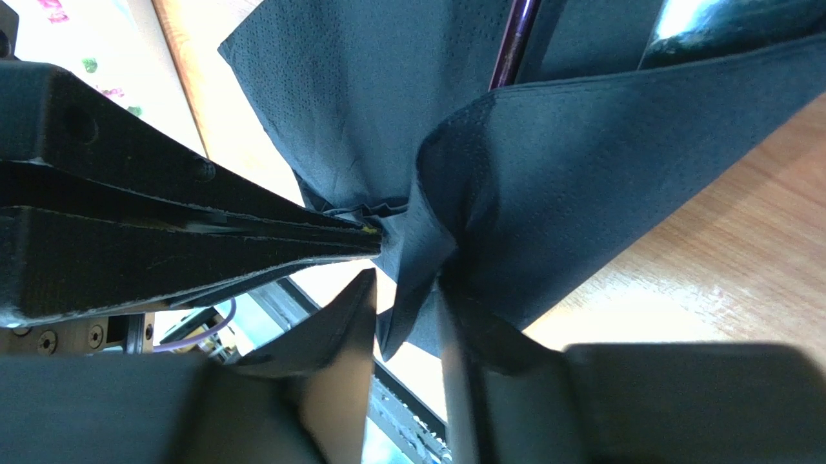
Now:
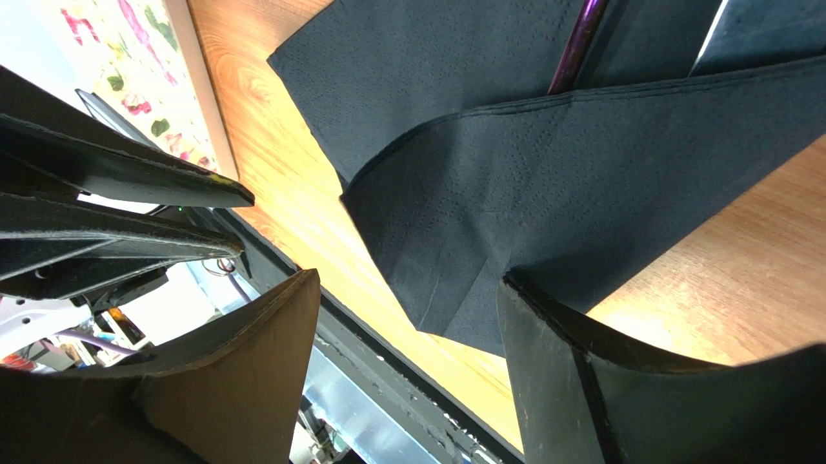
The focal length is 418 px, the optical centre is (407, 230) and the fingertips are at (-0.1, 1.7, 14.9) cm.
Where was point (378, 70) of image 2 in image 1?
[326, 64]
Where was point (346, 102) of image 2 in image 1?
[298, 95]
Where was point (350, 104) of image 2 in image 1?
[302, 98]
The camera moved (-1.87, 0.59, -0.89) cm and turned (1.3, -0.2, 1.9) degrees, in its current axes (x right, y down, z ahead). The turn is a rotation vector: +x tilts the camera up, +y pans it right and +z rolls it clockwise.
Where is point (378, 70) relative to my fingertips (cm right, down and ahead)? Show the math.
In image 1: (326, 64)
Lens distortion: small
With the camera's turn undone = (326, 64) rotated by (-1.3, 0.2, -1.9) degrees = (323, 78)
Disparity in x = 323 - 378 = -55 px
Pixels from centre = 323 - 407 = -84 px
Depth = (focal length * move right - pixels from centre * move ahead) / disparity = (418 * (-1.87) - (-84) * (-0.89)) / (-55) = (-781.66 - 74.76) / (-55) = -856.42 / (-55) = 15.6 cm
Right of the camera = (x - centre x) * depth / focal length = (378 - 407) * 15.6 / 418 = -1.1 cm
Down from the camera = (y - centre y) * depth / focal length = (70 - 230) * 15.6 / 418 = -6.0 cm
Offset = (right, down, depth) - fingertips = (-1.1, -6.0, 15.6) - (-0.1, 1.7, 14.9) = (-1.0, -7.7, 0.7) cm
Between the fingers? no
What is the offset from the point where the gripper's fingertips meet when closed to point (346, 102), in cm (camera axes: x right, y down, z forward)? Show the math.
In image 1: (298, 95)
Lens distortion: small
With the camera's turn undone = (298, 95) rotated by (-1.3, 0.2, -1.9) degrees = (296, 109)
Disparity in x = 296 - 346 = -50 px
Pixels from centre = 296 - 407 = -111 px
Depth = (focal length * move right - pixels from centre * move ahead) / disparity = (418 * (-1.87) - (-111) * (-0.89)) / (-50) = (-781.66 - 98.79) / (-50) = -880.45 / (-50) = 17.6 cm
Right of the camera = (x - centre x) * depth / focal length = (346 - 407) * 17.6 / 418 = -2.6 cm
Down from the camera = (y - centre y) * depth / focal length = (102 - 230) * 17.6 / 418 = -5.4 cm
Offset = (right, down, depth) - fingertips = (-2.6, -5.4, 17.6) - (-0.1, 1.7, 14.9) = (-2.5, -7.1, 2.7) cm
Between the fingers? no
